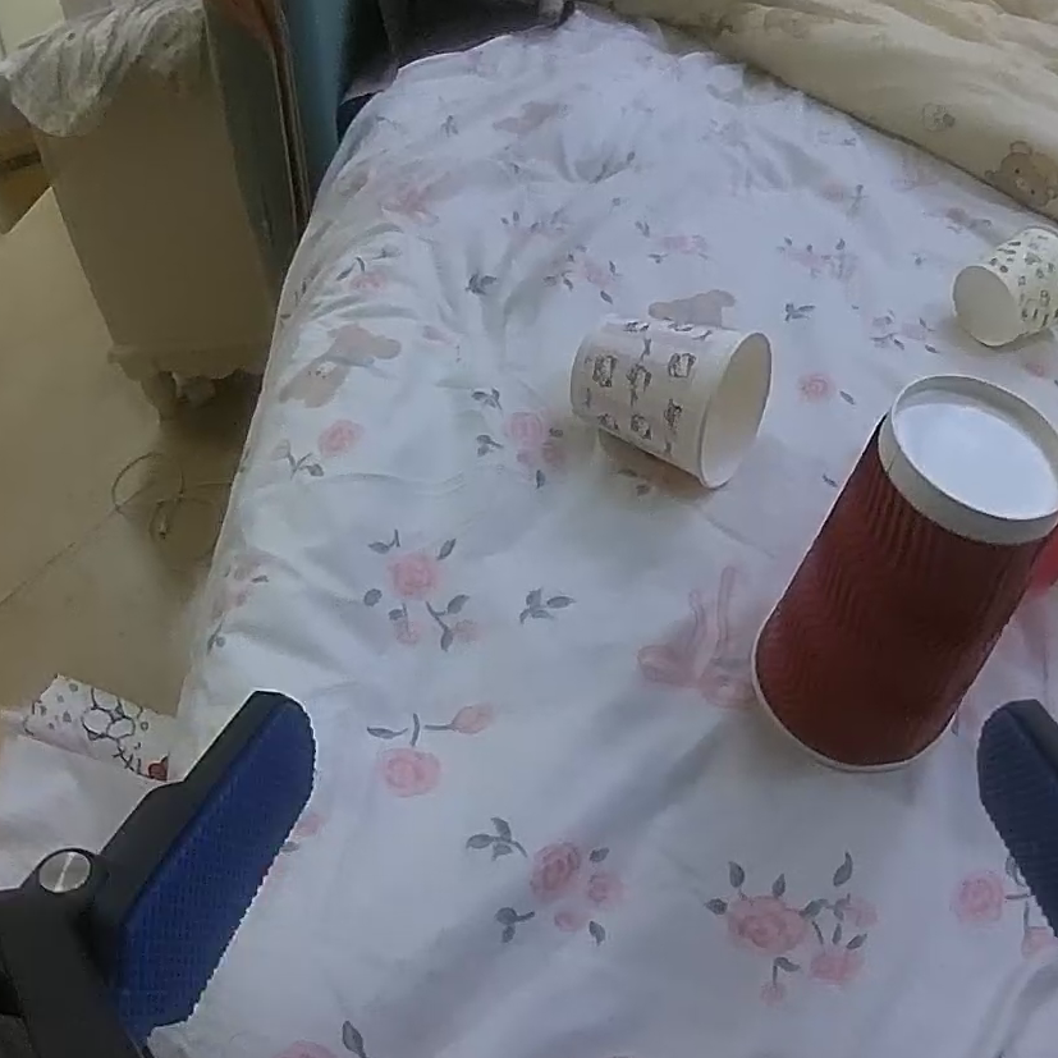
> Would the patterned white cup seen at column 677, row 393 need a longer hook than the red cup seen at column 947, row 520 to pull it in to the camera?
Yes.
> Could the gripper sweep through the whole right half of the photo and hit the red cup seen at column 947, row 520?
Yes.
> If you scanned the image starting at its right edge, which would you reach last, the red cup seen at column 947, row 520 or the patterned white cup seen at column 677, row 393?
The patterned white cup.
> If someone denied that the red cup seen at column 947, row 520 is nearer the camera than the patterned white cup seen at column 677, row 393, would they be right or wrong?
Wrong.
